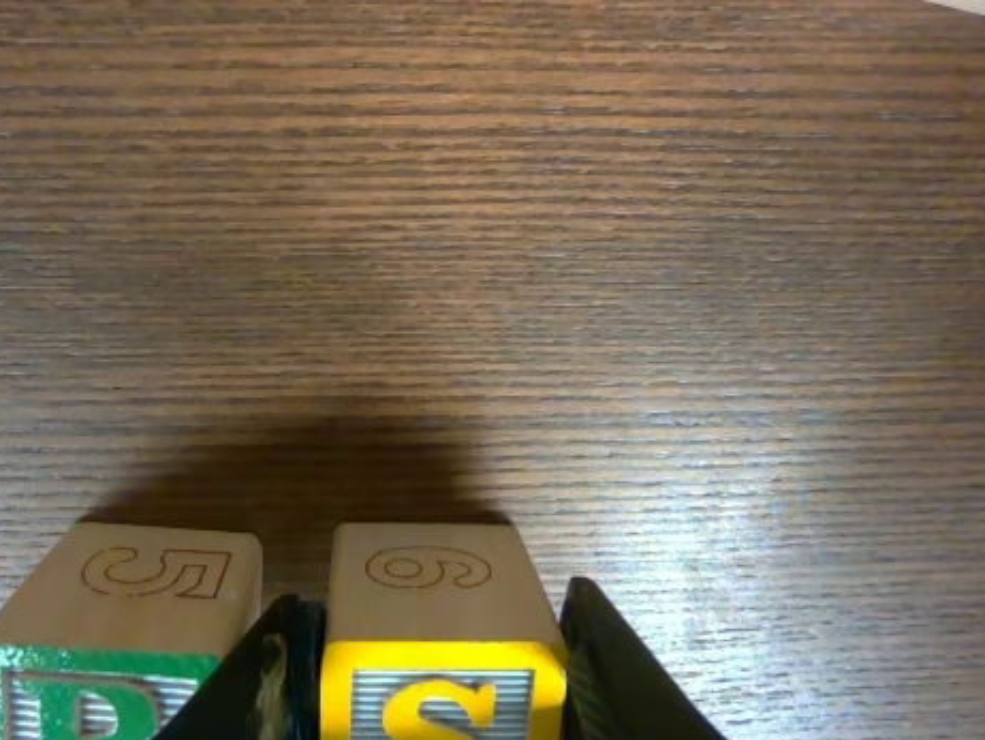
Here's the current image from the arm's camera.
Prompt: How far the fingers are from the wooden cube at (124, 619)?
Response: It measures 1.5in.

